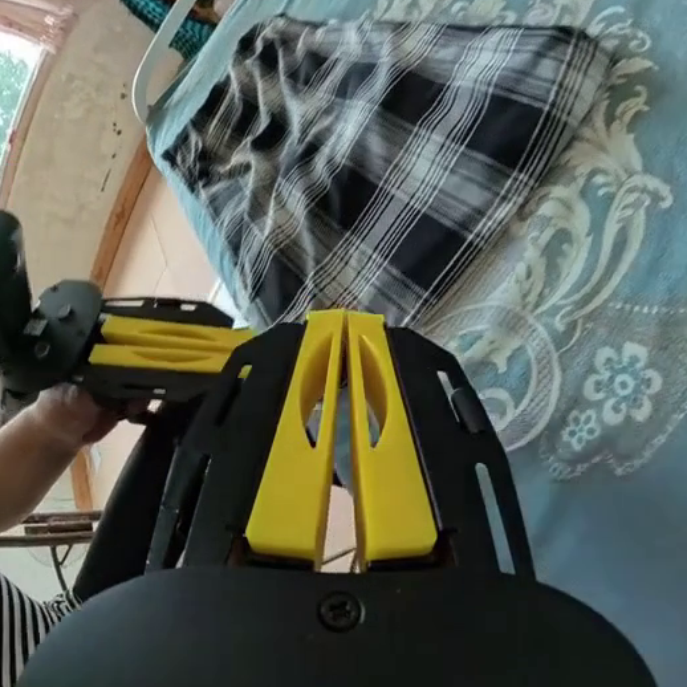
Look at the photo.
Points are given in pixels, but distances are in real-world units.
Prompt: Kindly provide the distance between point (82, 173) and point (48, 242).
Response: 79.2 cm

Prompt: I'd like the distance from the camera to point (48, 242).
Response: 288.9 cm

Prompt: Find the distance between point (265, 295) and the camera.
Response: 37.2 cm

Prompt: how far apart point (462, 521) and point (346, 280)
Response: 26.4 cm

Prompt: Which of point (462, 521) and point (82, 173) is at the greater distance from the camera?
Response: Point (82, 173)

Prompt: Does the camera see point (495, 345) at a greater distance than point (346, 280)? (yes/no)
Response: No

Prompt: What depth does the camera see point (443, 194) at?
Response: 25.9 cm

